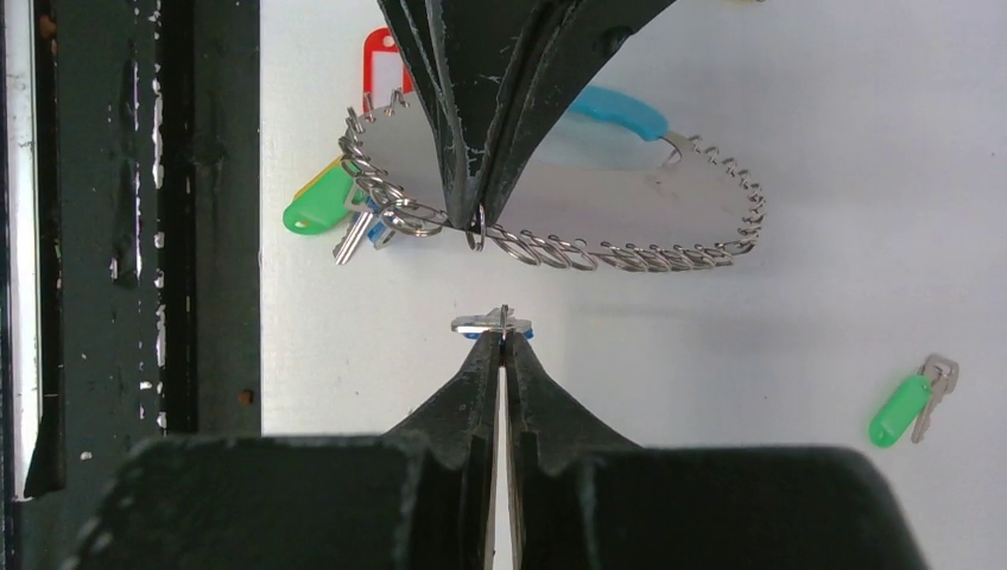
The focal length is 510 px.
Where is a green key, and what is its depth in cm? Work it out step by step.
Pixel: (907, 403)
Edge pixels: (874, 443), (928, 377)
Span in pixels = sqrt((928 - 874)^2 + (443 - 377)^2) = 85 px
Real span ≈ 5.0 cm
Depth = focal length * real span / span in pixels = 510 * 5.0 / 85 = 30.0 cm
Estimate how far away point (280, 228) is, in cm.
23.6
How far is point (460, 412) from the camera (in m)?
0.089
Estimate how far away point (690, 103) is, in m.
0.269
